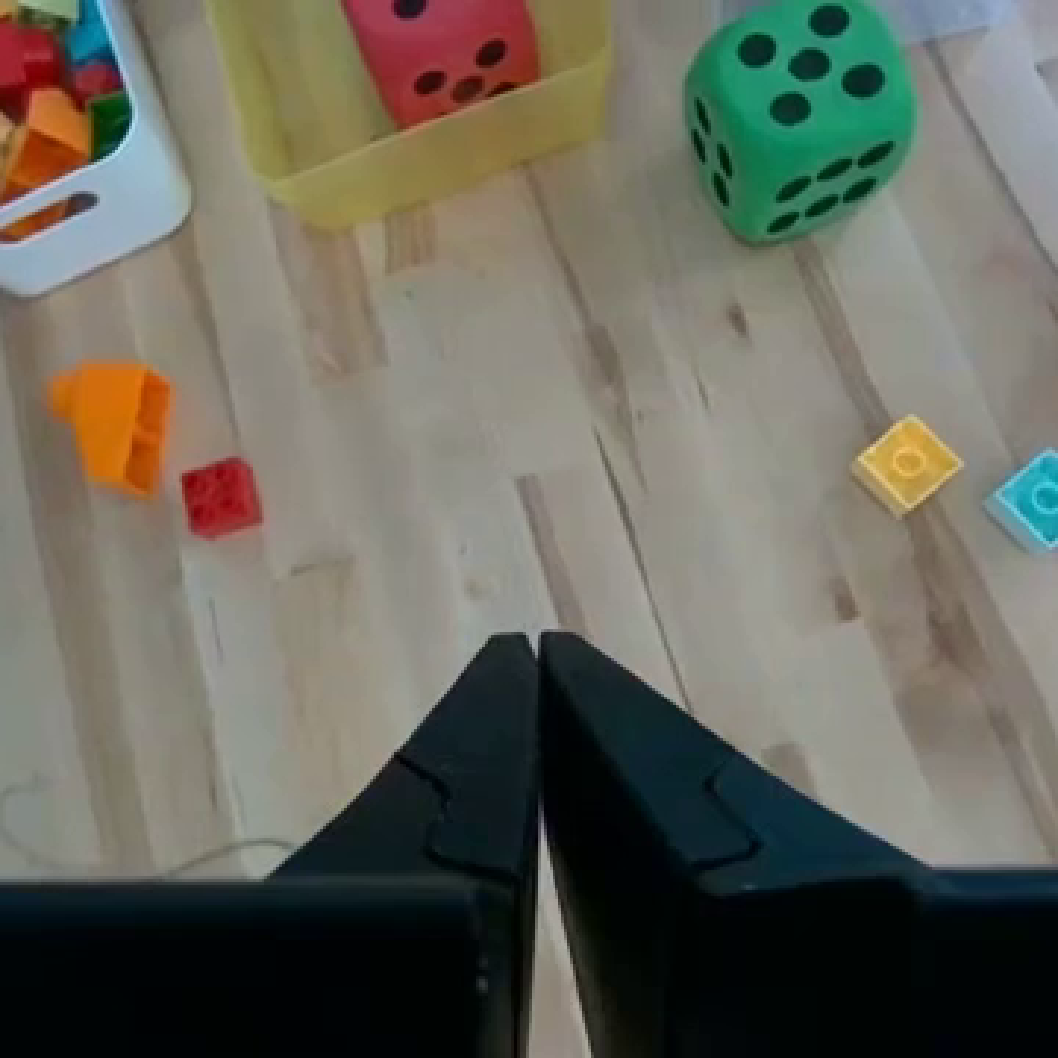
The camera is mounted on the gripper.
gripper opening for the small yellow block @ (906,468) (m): 0.039
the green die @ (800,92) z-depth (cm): 40.5
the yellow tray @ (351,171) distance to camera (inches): 18.4
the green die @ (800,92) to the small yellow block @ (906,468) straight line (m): 0.169
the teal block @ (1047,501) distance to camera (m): 0.413
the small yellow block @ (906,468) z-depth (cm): 42.5
